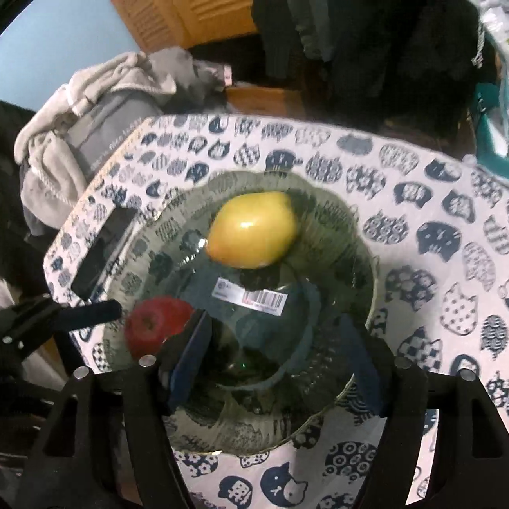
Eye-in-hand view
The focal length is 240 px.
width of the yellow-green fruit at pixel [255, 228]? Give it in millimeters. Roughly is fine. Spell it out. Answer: seventy-eight millimetres
